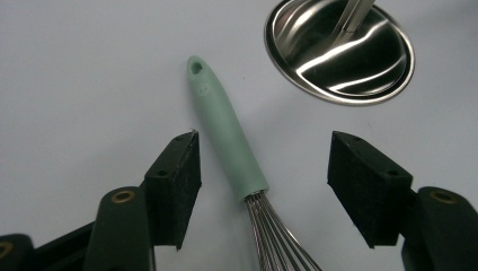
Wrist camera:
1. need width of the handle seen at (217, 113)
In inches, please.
Around 0.9 in, I'd say.
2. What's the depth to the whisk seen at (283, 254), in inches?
The whisk seen at (283, 254) sits about 5.8 in away.
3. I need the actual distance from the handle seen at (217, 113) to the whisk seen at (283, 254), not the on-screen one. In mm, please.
Straight line: 100 mm.
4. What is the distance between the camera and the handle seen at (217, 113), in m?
0.171 m.
